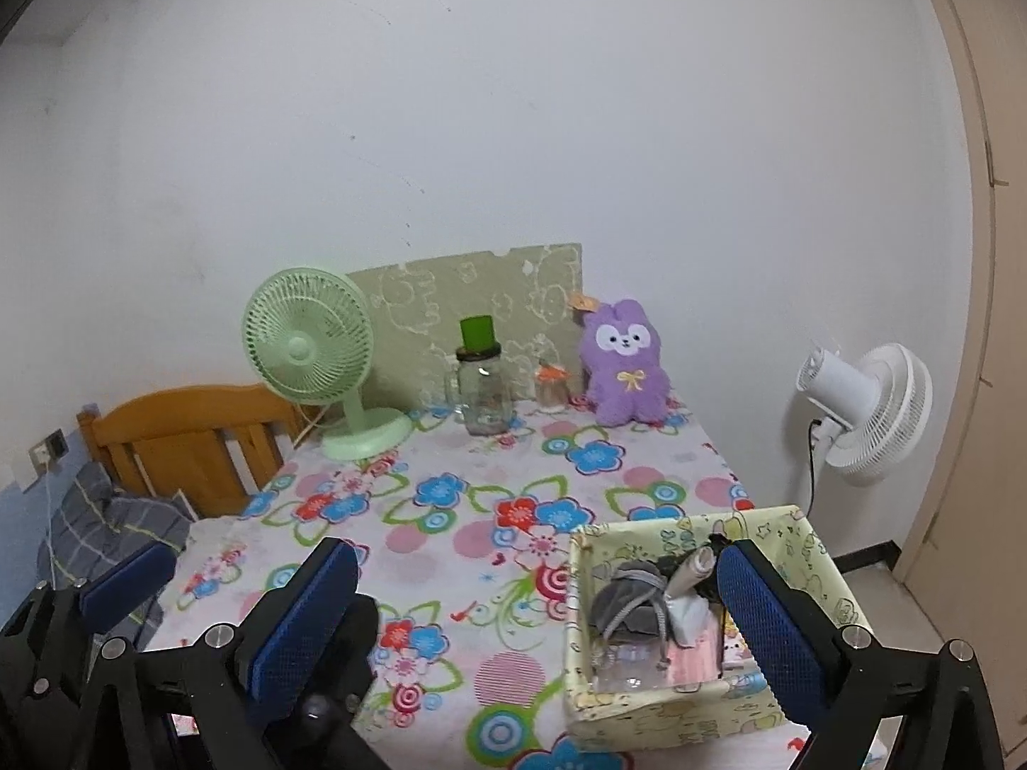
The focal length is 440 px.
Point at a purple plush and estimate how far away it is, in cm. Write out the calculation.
Position in the image: (623, 362)
Endpoints: (581, 365), (660, 353)
Size in the image = √((660 − 581)² + (365 − 353)²) = 80 px
Actual size ≈ 13.3 cm
Depth = focal length × actual size ÷ size in the image = 440 × 13.3 ÷ 80 = 73.2 cm
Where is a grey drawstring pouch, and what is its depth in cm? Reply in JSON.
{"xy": [629, 603], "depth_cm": 26.5}
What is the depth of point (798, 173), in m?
0.637
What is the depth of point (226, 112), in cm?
54.9
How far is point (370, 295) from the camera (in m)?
0.743
